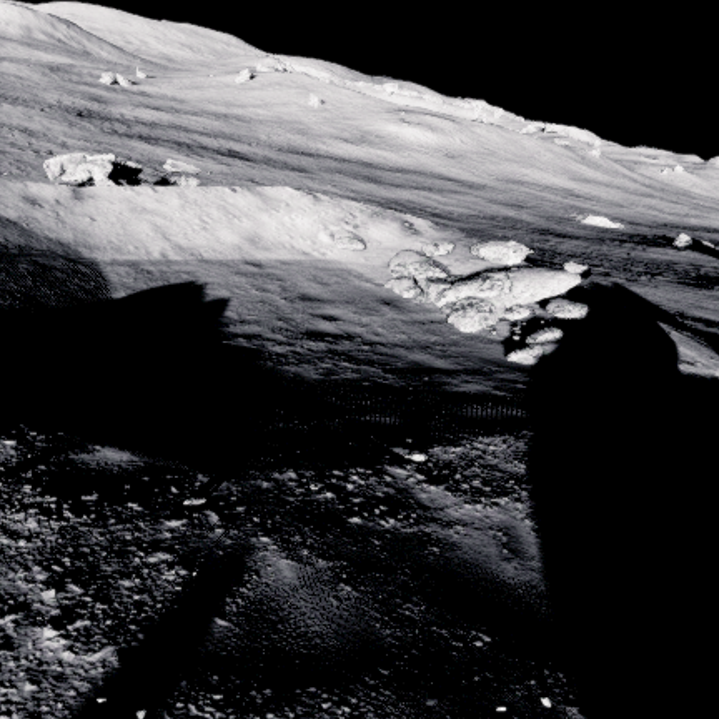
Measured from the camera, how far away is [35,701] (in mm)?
2395

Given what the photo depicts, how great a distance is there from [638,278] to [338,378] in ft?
92.1

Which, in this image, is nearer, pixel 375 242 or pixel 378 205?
pixel 375 242

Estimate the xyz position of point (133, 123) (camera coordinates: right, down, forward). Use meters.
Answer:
(-30.88, -32.09, 74.91)

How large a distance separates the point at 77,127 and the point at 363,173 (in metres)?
34.4

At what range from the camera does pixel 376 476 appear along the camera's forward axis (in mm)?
4635

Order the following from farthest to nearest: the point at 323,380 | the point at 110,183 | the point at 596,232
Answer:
the point at 596,232 → the point at 110,183 → the point at 323,380

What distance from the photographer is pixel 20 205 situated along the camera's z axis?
13182 millimetres

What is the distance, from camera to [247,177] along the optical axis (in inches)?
2126

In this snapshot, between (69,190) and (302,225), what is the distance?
628 cm

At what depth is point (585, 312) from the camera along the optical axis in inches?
407

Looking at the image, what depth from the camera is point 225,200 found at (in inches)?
634

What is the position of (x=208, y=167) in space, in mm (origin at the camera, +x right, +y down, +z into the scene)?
(-15239, -19346, 55114)

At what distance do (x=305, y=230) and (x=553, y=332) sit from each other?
8.83m

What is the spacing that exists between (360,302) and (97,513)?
855 cm

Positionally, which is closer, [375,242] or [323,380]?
[323,380]

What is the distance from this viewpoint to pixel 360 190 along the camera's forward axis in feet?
195

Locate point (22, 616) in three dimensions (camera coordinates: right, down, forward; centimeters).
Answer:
(-185, 141, 284)

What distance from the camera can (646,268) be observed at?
113 feet

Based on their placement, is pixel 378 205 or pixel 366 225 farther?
pixel 378 205

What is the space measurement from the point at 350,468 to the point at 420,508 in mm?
729

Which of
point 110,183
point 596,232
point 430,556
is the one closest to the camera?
point 430,556

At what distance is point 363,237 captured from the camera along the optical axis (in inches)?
633
